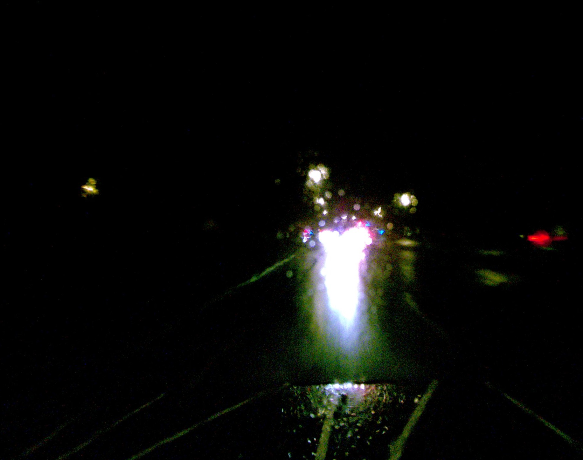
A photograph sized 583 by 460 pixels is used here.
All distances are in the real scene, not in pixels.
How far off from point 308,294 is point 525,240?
16.2 metres

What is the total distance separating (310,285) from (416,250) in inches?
536

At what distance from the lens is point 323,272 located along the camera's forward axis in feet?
41.1

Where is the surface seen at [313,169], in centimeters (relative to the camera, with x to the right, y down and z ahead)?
(162, -412, 1968)

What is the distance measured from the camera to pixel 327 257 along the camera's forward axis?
1964cm

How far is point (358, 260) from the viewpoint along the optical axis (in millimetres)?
16587

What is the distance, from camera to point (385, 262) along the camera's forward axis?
49.5ft

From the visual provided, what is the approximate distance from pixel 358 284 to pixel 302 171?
12.0 m

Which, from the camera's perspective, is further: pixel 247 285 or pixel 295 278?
pixel 295 278

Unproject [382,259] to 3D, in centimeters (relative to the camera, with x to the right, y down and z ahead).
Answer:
(570, 178, 1715)

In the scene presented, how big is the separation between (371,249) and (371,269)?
13830 mm

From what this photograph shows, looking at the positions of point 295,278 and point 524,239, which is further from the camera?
point 524,239

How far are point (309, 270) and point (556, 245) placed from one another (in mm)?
13710

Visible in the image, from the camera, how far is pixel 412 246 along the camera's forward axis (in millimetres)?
23694

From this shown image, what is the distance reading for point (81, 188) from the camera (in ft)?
60.8

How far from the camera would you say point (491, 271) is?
9.75 metres

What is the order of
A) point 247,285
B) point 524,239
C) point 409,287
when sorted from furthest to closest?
point 524,239 → point 247,285 → point 409,287

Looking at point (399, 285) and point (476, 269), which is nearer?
point (399, 285)

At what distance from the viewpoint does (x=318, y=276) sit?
11.4m

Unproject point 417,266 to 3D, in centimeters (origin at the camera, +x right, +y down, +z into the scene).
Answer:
(587, 168, 1263)

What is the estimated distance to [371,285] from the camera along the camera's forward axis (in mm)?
8933

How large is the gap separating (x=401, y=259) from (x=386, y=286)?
27.0ft

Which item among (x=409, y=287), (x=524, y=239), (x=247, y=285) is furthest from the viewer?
(x=524, y=239)
